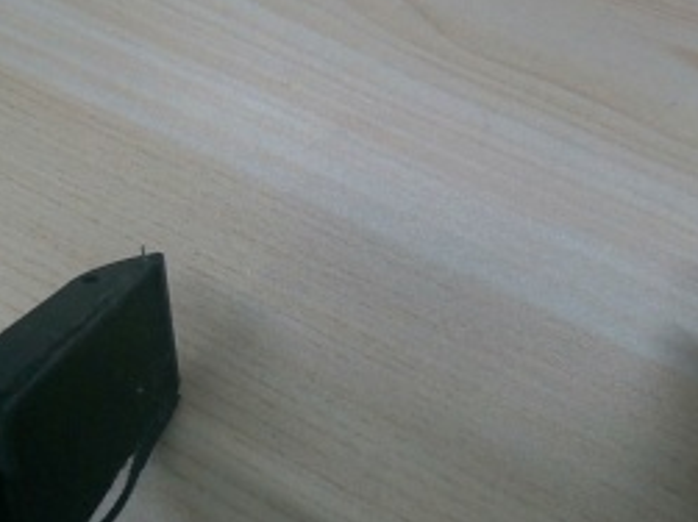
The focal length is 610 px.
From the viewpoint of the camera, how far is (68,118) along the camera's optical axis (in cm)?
12.6

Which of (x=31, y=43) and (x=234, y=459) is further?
(x=31, y=43)

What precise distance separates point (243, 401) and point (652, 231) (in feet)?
0.252

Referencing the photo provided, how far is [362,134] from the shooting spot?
11.9 cm

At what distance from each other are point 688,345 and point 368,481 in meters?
0.056

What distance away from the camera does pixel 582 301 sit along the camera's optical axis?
10.0 centimetres

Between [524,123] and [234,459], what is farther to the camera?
[524,123]

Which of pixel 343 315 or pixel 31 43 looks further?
pixel 31 43

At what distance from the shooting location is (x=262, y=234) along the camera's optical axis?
111mm

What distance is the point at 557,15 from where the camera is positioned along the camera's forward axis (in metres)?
0.129

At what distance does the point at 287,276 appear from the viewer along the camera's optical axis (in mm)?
107

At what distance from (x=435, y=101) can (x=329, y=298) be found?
0.047 meters

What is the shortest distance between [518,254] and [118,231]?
72 millimetres

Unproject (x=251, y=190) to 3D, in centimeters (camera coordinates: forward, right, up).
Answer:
(11.5, -1.8, 1.3)

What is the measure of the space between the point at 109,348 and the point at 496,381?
0.057 m

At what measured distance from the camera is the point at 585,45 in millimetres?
125

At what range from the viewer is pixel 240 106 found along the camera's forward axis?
0.124 m

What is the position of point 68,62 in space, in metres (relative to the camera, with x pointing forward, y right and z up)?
(0.132, -0.059, 0.042)

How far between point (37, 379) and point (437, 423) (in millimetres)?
57

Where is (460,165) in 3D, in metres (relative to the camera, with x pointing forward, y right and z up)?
(0.114, 0.021, 0.018)

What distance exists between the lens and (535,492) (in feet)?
0.290
